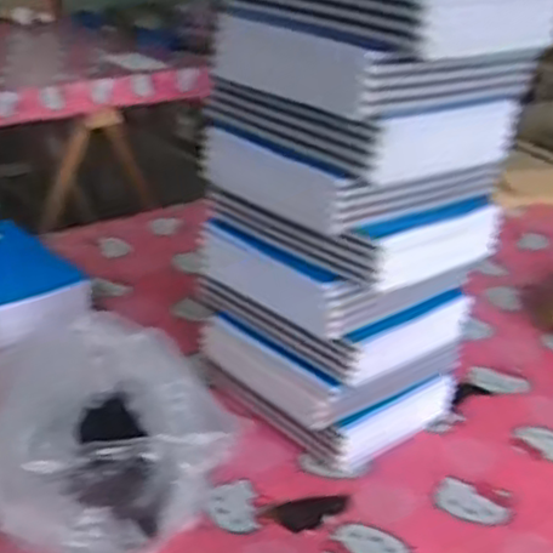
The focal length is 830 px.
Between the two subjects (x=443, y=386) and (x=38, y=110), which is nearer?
(x=443, y=386)

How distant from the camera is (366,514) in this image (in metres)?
0.929

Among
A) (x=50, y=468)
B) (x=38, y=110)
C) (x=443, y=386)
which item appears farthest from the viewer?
(x=38, y=110)

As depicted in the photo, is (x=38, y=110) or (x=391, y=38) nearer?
(x=391, y=38)

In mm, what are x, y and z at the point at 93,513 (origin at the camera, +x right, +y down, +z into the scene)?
(-170, 221, 743)

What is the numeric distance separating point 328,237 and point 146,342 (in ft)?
0.805

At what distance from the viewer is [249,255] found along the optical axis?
0.944 meters

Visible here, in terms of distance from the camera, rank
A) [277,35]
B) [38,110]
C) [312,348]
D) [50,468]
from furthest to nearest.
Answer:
[38,110]
[312,348]
[277,35]
[50,468]

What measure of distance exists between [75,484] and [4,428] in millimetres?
88

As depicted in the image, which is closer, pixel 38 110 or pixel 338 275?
pixel 338 275

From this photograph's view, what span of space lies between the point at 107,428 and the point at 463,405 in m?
0.473

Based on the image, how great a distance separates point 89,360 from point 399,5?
1.665 feet

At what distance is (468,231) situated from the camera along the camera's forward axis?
92.7 cm

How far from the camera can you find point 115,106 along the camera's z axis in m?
2.780

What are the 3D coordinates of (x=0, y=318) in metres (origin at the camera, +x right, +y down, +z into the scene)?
(-0.376, 0.056, 1.096)

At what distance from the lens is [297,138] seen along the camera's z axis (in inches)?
33.12

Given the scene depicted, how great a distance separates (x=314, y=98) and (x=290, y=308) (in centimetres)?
23.7

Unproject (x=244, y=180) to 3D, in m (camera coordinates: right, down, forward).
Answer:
(-0.036, -0.104, 0.912)

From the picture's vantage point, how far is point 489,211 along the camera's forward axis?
36.02 inches

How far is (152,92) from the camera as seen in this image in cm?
278.6

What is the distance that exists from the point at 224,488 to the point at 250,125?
1.299 ft

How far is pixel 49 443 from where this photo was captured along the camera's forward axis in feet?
2.485

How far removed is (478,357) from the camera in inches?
58.36
